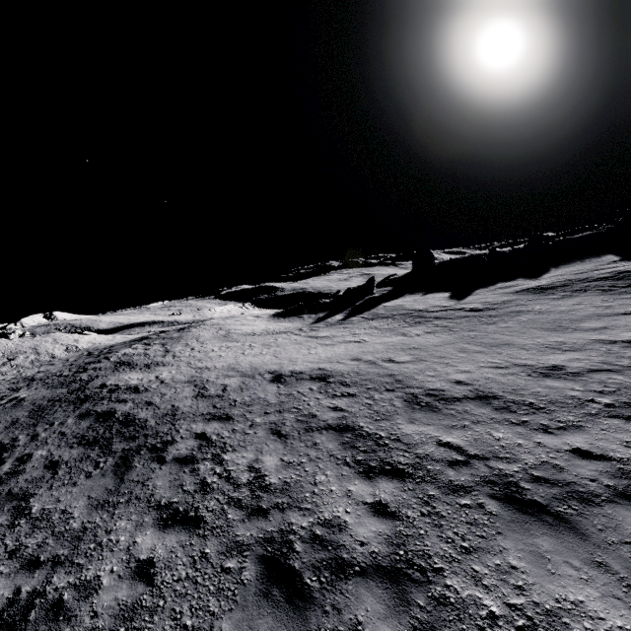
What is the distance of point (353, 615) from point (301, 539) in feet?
4.72

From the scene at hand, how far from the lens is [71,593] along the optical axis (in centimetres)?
508

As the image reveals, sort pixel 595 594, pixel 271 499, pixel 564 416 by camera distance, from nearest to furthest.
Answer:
pixel 595 594 < pixel 271 499 < pixel 564 416

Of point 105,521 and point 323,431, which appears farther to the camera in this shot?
point 323,431

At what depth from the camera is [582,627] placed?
11.7 ft

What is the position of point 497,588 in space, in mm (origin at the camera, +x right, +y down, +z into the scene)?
(2378, 3564, 4125)

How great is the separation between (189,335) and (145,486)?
60.7 feet

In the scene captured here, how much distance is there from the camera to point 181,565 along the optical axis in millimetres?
5266

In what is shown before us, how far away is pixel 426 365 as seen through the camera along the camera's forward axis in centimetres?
1238

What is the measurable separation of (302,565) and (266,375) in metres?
9.32

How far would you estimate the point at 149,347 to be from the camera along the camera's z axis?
22.8 meters

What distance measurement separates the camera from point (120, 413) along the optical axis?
11672mm

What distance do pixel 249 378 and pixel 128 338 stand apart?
30.0 metres

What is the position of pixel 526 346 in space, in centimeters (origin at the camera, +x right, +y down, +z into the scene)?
(853, 125, 1273)

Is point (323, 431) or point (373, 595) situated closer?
point (373, 595)

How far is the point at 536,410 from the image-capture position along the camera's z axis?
310 inches

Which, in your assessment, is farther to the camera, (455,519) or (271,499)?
(271,499)

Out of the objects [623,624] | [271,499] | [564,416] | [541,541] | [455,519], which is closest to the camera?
[623,624]

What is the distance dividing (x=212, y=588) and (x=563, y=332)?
1543cm

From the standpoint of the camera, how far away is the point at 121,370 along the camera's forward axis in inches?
699

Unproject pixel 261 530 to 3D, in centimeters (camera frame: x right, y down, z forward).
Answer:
(-97, 388, 568)

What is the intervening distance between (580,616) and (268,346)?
56.8ft
